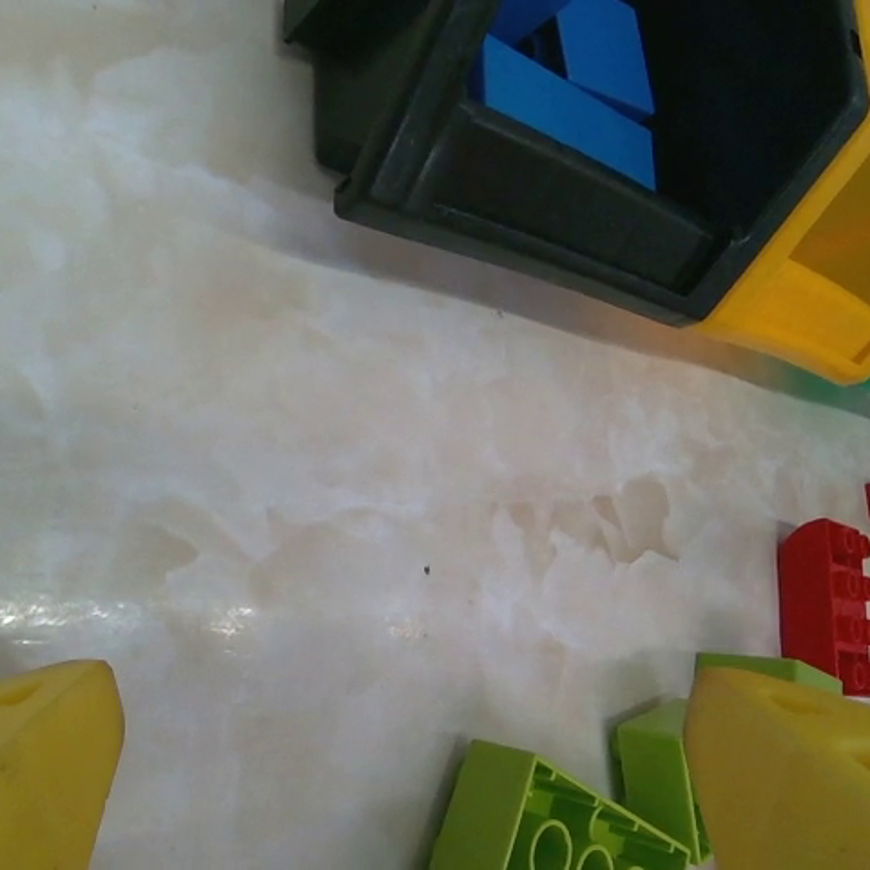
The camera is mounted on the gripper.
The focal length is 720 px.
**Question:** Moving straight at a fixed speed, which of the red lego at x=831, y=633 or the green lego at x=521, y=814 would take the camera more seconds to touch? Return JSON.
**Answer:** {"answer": "the red lego"}

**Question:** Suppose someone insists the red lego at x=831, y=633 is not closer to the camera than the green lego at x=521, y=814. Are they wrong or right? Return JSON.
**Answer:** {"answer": "right"}

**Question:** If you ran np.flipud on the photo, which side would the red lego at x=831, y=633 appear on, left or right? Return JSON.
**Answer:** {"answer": "right"}

